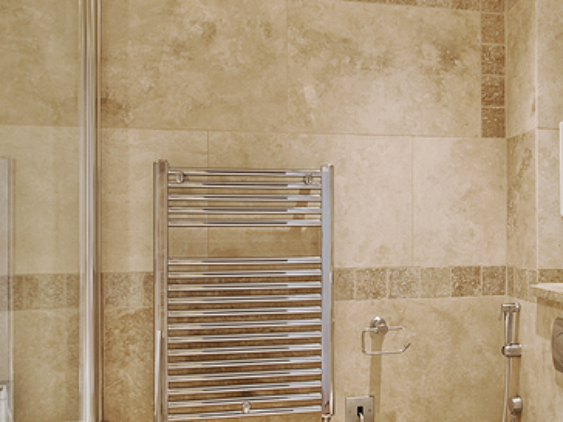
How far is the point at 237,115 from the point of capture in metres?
2.01

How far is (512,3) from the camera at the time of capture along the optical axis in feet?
6.52

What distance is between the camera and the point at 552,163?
178cm

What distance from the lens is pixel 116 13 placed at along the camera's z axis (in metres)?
2.02

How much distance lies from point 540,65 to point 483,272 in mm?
704

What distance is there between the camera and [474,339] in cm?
200

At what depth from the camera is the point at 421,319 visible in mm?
2001

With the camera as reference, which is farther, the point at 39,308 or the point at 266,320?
the point at 266,320

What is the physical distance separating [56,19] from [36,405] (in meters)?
0.89

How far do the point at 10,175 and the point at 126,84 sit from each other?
86 centimetres

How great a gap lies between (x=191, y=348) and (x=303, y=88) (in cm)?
88

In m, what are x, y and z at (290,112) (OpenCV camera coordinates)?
(0.04, -0.31, 2.02)

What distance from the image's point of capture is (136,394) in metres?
1.97

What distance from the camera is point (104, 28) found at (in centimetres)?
202

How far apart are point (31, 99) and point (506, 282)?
1481 millimetres

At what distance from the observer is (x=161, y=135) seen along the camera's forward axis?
2.01 m

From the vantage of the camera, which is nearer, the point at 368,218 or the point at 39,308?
the point at 39,308

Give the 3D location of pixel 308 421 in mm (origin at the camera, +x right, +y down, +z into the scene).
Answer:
(98, 675, 1982)

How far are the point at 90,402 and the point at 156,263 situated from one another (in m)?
0.43

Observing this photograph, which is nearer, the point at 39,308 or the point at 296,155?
the point at 39,308

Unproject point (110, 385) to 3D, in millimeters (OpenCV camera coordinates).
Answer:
(-488, 527, 1979)
